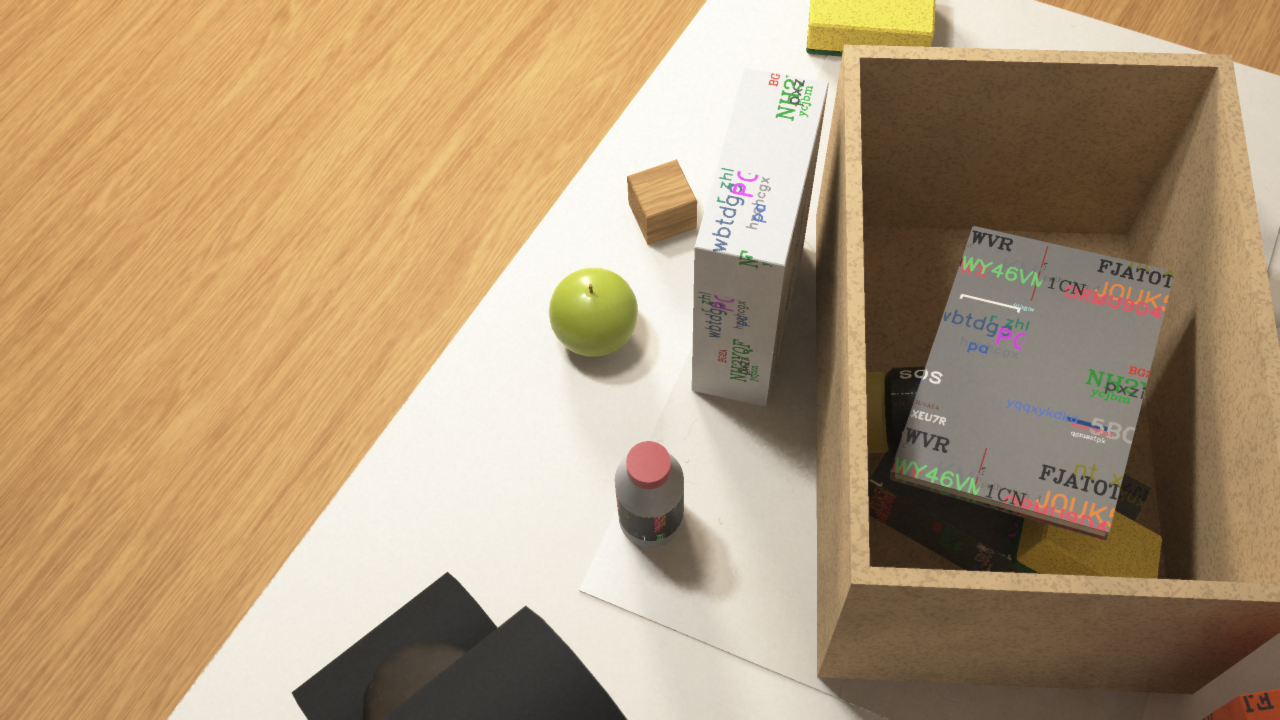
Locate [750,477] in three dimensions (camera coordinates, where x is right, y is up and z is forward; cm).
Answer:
(8.3, -8.8, 107.1)

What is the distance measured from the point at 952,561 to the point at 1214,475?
0.630 ft

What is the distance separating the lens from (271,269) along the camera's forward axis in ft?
6.428

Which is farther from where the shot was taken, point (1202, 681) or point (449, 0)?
point (449, 0)

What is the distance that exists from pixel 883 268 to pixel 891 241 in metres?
0.026

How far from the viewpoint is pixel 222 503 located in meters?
1.810

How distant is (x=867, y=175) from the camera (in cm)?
109.5

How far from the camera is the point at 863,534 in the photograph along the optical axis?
2.687ft

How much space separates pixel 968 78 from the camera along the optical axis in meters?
0.982

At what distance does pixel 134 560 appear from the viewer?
1779 millimetres

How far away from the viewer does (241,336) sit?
1.915 meters

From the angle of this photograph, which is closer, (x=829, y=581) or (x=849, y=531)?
(x=849, y=531)

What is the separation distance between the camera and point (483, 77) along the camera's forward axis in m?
2.094

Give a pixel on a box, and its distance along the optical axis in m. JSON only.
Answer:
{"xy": [754, 234], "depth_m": 0.911}

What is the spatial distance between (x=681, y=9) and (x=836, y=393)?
1.324 meters

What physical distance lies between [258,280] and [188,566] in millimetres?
408

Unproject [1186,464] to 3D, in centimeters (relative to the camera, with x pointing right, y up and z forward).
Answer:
(37.9, -7.3, 99.2)

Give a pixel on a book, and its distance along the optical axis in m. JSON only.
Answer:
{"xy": [1035, 381], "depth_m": 0.931}

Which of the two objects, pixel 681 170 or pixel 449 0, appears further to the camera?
pixel 449 0
